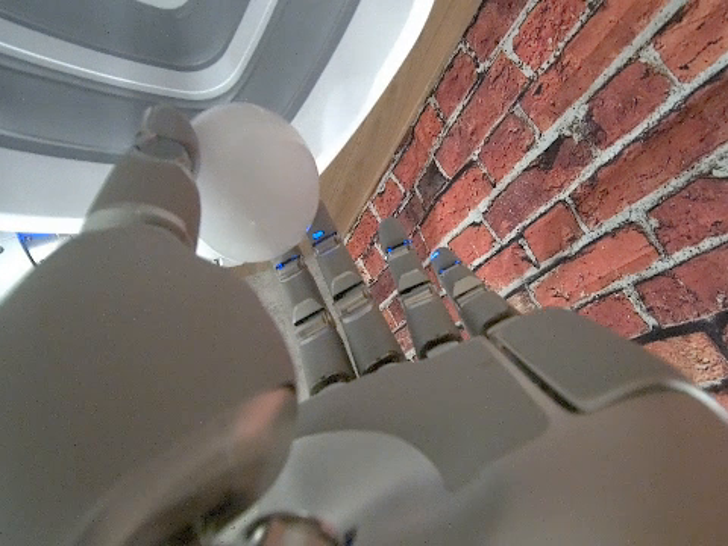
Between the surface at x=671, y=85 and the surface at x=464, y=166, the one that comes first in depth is the surface at x=671, y=85.
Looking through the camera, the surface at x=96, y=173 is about twenty centimetres away.
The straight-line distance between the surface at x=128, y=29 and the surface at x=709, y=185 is fifty-four centimetres.
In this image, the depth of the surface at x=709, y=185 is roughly thirty-four centimetres.
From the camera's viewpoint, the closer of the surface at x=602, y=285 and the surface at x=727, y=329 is the surface at x=727, y=329.
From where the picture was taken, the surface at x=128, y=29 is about twenty-five centimetres away.
